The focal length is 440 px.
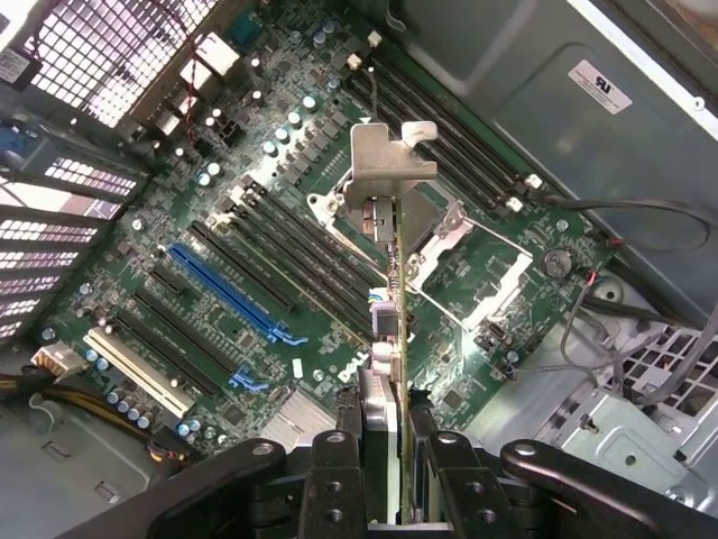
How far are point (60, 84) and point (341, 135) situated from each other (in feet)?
0.538

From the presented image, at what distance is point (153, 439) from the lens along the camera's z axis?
295 millimetres

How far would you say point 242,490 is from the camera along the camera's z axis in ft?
0.308

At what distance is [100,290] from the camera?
0.309 meters

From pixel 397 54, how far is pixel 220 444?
0.303 meters

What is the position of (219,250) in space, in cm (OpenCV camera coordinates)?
(-9.5, -1.6, 30.2)

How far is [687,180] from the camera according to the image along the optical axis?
8.27 inches

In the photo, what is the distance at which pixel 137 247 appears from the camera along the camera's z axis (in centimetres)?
30.8

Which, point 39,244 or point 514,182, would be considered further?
point 514,182

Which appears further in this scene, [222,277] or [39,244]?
[222,277]

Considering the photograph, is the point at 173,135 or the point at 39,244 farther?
the point at 173,135

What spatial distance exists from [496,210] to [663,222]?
0.095 metres

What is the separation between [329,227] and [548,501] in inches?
9.31

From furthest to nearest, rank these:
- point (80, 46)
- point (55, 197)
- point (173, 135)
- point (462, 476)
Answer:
point (173, 135), point (55, 197), point (80, 46), point (462, 476)

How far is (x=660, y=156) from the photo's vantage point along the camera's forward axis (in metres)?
0.211

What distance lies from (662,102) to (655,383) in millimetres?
198

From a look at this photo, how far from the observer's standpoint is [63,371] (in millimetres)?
286

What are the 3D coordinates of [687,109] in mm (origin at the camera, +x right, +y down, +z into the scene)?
(126, -63, 167)

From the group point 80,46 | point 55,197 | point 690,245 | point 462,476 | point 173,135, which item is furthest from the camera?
point 173,135

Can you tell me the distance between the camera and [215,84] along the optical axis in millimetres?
291

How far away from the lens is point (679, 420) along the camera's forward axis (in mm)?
256

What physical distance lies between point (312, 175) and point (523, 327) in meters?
0.185

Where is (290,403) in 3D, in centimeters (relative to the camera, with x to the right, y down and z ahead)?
(-4.7, 8.9, 30.6)
